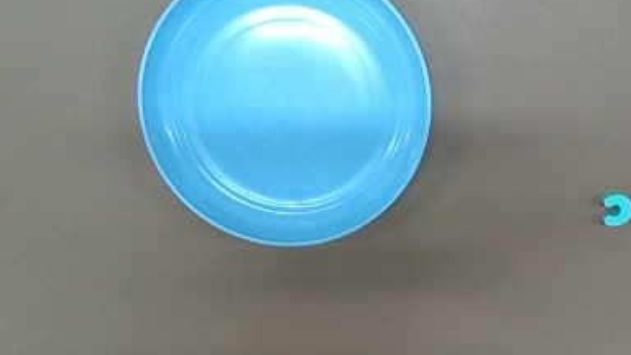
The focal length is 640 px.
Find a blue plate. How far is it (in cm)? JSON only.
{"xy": [288, 99], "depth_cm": 45.3}
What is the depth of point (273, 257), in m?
0.487
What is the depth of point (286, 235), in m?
0.460
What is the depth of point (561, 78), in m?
0.457
